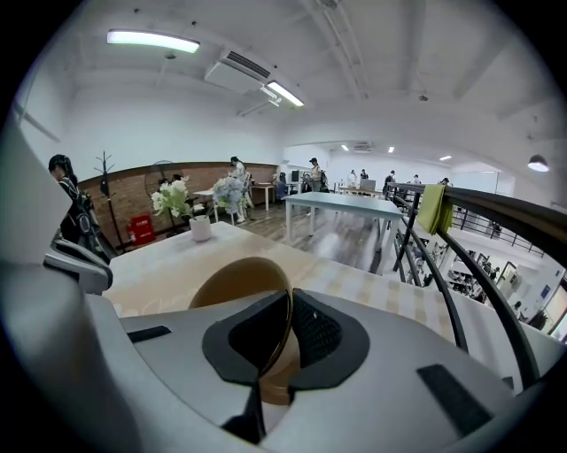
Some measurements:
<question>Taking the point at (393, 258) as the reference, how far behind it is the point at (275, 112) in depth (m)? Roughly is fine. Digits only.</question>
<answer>2.1</answer>
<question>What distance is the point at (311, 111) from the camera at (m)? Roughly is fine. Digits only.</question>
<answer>3.2</answer>
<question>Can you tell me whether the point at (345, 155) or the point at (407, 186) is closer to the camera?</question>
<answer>point at (407, 186)</answer>
